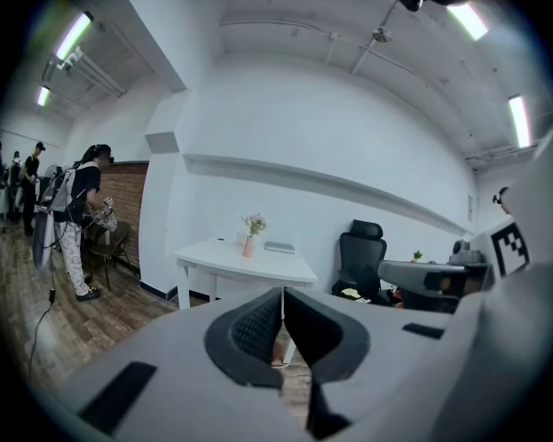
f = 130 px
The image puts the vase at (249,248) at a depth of 0.84 m.
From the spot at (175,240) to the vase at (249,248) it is 0.93 m.
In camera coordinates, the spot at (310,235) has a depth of 1.27 m.
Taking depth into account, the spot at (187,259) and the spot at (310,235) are 1.03 m apart.
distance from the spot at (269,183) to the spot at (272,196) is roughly 0.13 m
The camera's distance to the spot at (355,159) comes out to 1.08 m.
